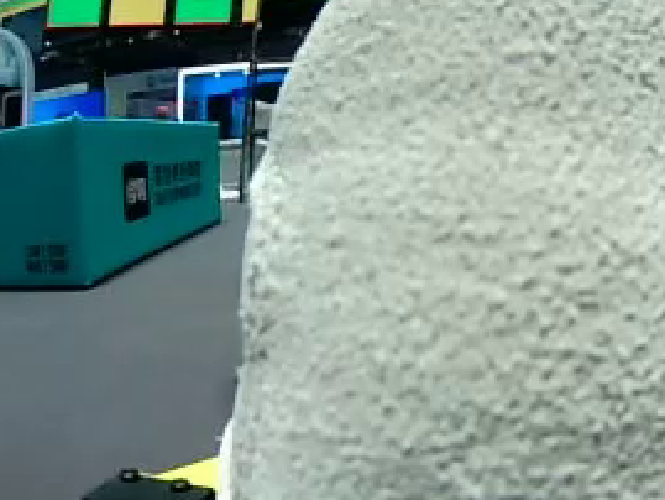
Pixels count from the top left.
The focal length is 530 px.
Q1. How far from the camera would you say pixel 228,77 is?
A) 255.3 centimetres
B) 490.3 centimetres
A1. B

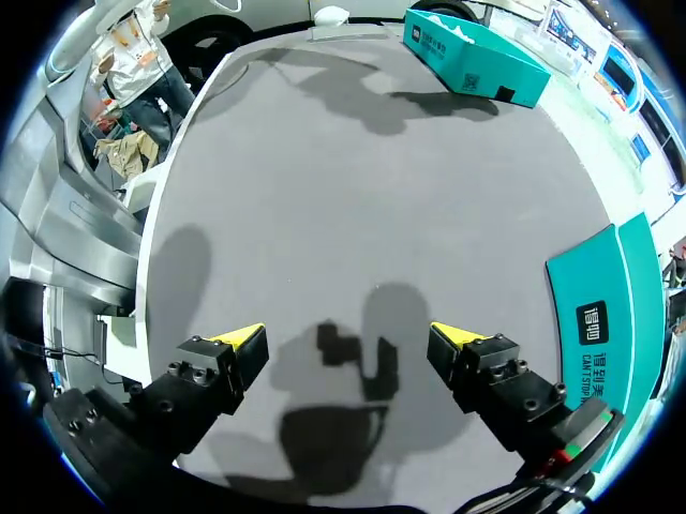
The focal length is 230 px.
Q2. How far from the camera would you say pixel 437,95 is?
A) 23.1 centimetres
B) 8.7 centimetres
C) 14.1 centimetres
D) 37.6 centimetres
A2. D

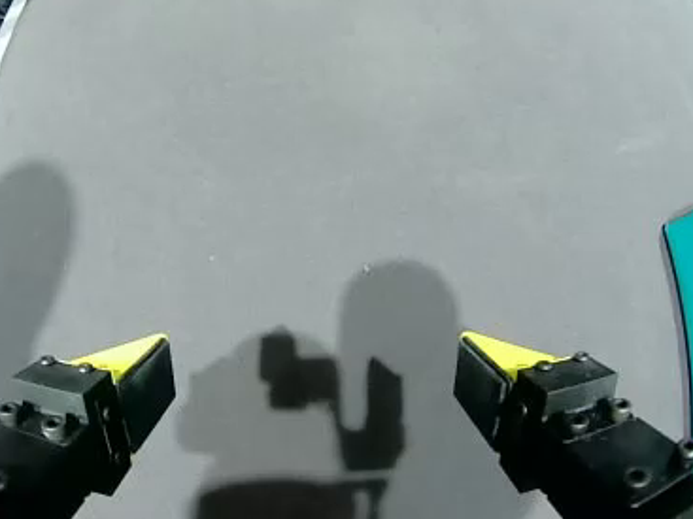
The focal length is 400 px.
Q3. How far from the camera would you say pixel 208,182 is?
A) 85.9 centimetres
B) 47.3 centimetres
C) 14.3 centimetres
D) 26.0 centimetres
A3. D

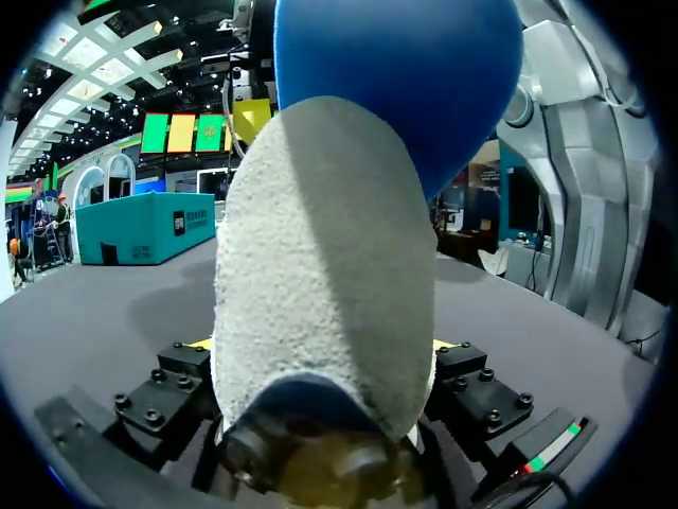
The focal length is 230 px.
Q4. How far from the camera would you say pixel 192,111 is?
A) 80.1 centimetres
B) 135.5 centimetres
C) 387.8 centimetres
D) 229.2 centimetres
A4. C

